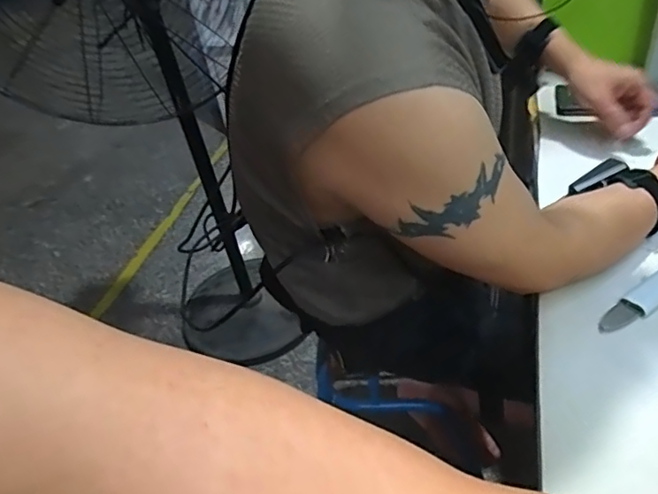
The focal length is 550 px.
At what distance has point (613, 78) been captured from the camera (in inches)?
27.37

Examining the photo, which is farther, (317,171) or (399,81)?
(317,171)

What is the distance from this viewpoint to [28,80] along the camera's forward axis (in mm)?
1113

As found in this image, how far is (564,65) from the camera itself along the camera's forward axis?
28.36 inches

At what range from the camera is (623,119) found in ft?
2.261

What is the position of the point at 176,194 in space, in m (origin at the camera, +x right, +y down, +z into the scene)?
(-0.601, -0.208, 2.182)

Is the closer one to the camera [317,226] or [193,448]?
[193,448]

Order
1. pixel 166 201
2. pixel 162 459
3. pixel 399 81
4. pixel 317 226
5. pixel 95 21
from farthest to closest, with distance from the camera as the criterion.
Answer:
pixel 166 201
pixel 95 21
pixel 317 226
pixel 399 81
pixel 162 459

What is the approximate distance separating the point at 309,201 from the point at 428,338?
324 mm

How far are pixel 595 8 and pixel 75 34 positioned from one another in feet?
3.011

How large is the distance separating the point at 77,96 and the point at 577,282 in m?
1.032

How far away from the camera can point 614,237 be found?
538 mm

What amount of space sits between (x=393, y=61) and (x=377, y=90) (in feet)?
0.070

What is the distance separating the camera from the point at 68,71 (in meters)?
1.105

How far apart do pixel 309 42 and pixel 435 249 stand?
0.195 meters

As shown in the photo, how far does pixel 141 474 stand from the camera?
0.159 metres

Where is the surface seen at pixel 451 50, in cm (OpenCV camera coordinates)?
(8.6, -13.7, 38.3)

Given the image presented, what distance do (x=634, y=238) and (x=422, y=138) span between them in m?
0.306

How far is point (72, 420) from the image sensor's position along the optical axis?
161 mm

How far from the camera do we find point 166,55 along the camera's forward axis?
110.4cm

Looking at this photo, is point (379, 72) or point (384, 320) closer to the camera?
point (379, 72)

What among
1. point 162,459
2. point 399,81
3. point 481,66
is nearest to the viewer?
point 162,459

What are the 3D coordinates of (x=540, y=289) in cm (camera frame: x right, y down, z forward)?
(21.1, 4.3, 54.4)
